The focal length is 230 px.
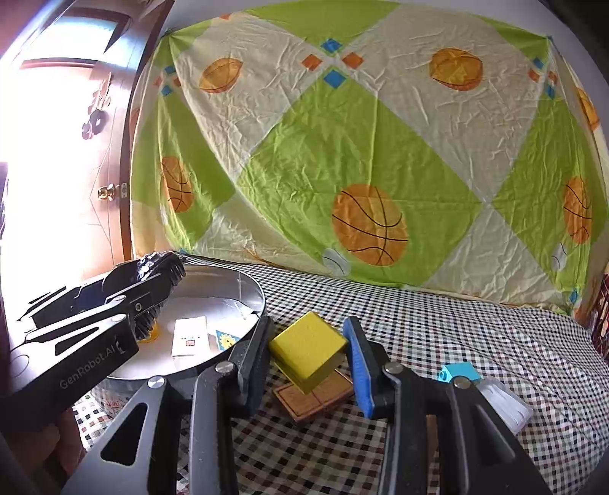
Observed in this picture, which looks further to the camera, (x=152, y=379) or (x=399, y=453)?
(x=152, y=379)

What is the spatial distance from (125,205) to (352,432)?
0.891m

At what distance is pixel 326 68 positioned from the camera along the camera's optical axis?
364 mm

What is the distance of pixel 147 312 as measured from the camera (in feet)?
0.412

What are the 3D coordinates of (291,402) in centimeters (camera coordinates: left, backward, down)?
(1.4, -17.8, 12.2)

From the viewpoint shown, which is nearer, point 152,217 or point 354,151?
point 354,151

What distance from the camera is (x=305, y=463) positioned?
0.130 metres

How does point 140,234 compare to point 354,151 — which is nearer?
point 354,151

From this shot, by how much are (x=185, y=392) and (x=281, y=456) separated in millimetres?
128

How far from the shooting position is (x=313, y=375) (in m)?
0.092

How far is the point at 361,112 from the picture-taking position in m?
0.376

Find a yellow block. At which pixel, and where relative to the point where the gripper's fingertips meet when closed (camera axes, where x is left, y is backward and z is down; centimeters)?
(308,348), offset (0.1, 3.1, 0.1)

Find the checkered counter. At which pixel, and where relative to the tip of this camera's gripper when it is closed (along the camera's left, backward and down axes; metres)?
(437, 328), offset (-0.210, -0.197, 0.070)

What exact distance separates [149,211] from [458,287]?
0.879 metres

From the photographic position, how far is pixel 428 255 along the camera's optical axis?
418 mm

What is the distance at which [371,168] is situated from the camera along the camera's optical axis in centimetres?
40.3

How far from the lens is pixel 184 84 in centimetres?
45.2

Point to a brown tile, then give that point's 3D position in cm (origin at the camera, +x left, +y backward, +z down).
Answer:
[319,393], at (-1.1, -18.9, 11.9)

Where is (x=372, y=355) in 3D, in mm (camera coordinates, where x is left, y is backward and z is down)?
(-26, -85, 37)

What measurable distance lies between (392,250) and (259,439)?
393mm
